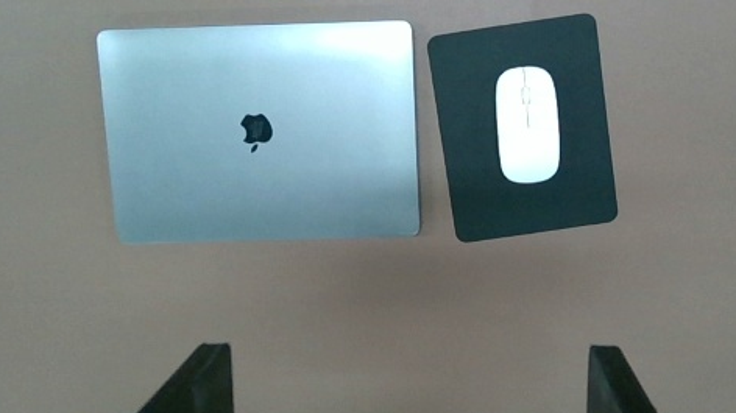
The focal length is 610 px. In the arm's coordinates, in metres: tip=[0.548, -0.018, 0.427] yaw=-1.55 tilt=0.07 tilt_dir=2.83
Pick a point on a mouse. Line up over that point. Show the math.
Mouse: pixel (526, 89)
Going straight down, the gripper lands at: (448, 127)
Error right in the image ≈ 0.075 m
Error up in the image ≈ 0.035 m
Image right, in the arm's axes = (cos(yaw), sin(yaw)) = (cos(-1.55), sin(-1.55)) = (0.021, -1.000)
Image up, in the arm's axes = (-sin(yaw), cos(yaw)) = (1.000, 0.021)
Move = error right * image right + error up * image up = 0.075 * (0.021, -1.000) + 0.035 * (1.000, 0.021) = (0.037, -0.074) m
New position = tip + move = (0.548, -0.018) + (0.037, -0.074) = (0.585, -0.092) m
Distance to move = sqrt(0.037^2 + (-0.074)^2) = 0.083 m
Already lined up (within 0.02 m)? 0.083 >= 0.02, so no
